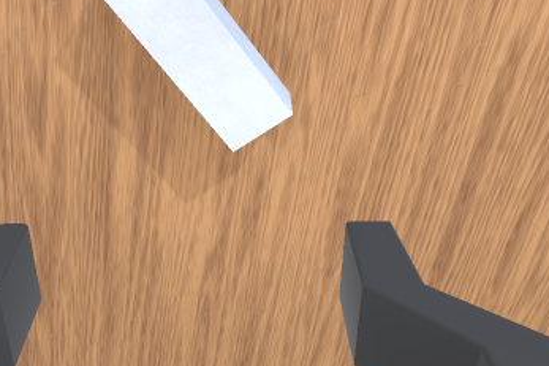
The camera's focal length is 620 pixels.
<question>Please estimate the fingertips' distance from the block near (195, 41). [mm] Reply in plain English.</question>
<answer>The fingertips are 114 mm from the block near (195, 41).</answer>
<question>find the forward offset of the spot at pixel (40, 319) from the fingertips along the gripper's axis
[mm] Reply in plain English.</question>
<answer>About 136 mm, forward only.</answer>
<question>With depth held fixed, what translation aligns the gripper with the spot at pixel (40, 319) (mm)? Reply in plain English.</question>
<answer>Shift 91 mm left and 151 mm down.</answer>
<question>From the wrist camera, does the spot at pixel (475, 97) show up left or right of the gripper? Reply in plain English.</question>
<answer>I'd say right.</answer>
